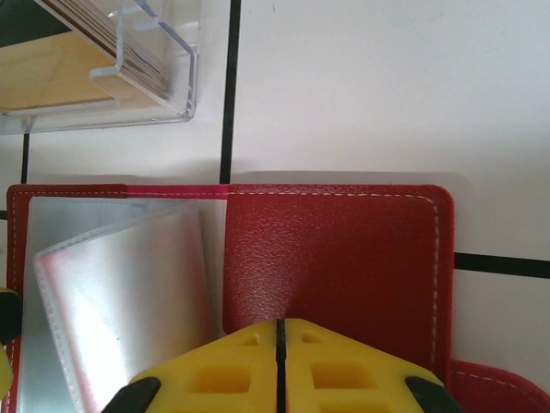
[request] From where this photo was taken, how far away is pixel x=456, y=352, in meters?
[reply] I'd say 0.087m.
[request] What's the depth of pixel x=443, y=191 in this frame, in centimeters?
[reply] It's roughly 8.6cm from the lens.
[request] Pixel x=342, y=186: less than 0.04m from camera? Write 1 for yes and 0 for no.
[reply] 0
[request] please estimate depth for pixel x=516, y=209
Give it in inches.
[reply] 3.3in or so.
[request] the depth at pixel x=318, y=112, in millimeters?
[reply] Roughly 102mm.
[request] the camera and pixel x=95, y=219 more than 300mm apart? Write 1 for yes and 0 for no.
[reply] 0
